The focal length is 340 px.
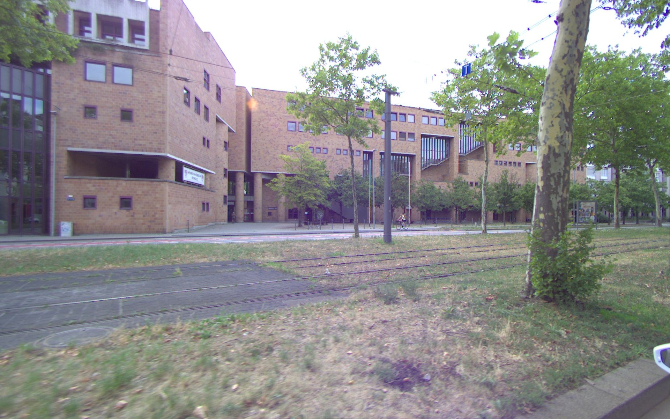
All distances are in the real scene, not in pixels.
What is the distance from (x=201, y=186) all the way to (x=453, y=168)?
48161mm

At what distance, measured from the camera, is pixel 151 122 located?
27436 millimetres

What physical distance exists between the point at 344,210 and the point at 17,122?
40967 millimetres

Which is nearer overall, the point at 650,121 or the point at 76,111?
the point at 76,111

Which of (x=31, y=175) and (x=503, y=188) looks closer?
(x=31, y=175)

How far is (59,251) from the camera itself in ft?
33.9

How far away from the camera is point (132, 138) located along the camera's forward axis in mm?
26953

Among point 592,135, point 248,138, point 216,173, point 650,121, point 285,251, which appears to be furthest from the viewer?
point 248,138

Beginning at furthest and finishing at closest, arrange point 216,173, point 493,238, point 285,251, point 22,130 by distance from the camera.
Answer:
point 216,173 > point 22,130 > point 493,238 > point 285,251

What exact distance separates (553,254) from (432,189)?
47.7 meters

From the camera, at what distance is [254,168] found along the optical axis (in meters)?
54.5

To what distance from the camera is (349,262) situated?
10.3 meters

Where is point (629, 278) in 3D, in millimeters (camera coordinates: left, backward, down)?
(-5737, -6747, 1243)

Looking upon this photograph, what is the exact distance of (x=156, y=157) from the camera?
95.4 feet

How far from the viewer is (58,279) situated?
742 cm

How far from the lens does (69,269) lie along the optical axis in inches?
345

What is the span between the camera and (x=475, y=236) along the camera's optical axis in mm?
18991

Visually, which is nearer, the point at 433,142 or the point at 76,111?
the point at 76,111

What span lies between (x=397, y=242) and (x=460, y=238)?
4328 millimetres

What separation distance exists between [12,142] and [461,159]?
65.3 metres

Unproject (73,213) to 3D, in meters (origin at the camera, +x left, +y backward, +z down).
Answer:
(19.75, -25.74, 0.08)

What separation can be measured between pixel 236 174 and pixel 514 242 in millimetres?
44643

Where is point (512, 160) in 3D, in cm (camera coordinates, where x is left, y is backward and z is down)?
(-3747, -7381, -1059)
